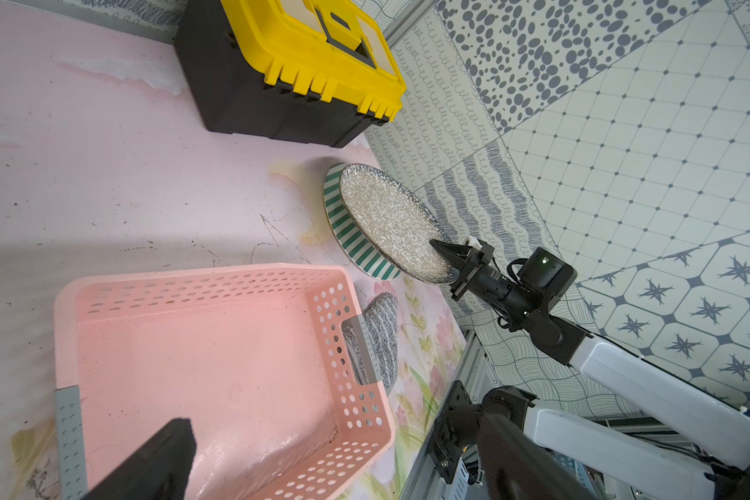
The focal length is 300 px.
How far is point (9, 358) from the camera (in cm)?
22.4
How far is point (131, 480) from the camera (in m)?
0.070
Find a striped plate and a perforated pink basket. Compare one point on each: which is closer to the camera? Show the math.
Striped plate: at (367, 257), depth ≈ 51.1 cm
Perforated pink basket: at (214, 345), depth ≈ 32.6 cm
Depths: 32.6 < 51.1
Answer: perforated pink basket
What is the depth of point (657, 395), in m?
0.406
